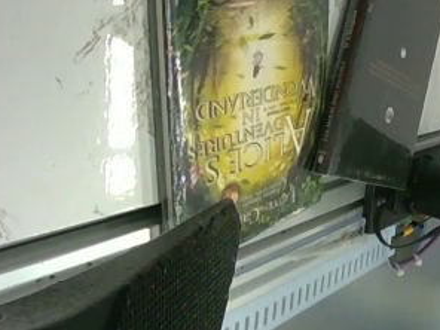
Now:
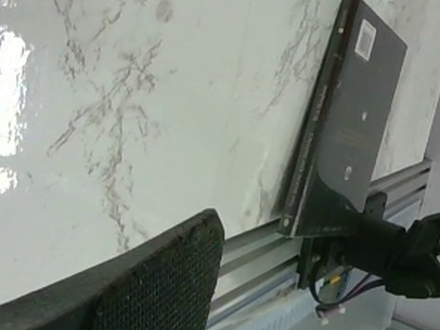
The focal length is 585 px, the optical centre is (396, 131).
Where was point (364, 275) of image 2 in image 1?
[437, 223]
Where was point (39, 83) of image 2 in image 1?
out of view
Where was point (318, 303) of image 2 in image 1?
[392, 253]
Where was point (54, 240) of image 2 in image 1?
[92, 149]
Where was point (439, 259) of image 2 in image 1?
out of view
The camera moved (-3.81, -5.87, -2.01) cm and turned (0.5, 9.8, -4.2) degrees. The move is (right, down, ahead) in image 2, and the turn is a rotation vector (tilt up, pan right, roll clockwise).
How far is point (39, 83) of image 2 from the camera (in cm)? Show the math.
Match in image 1: out of view, so can't triangulate
Depth ≈ 26.9 cm
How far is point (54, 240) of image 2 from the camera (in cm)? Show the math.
Match in image 1: (92, 149)
Lens distortion: too large to triangulate
Depth ≈ 30.3 cm
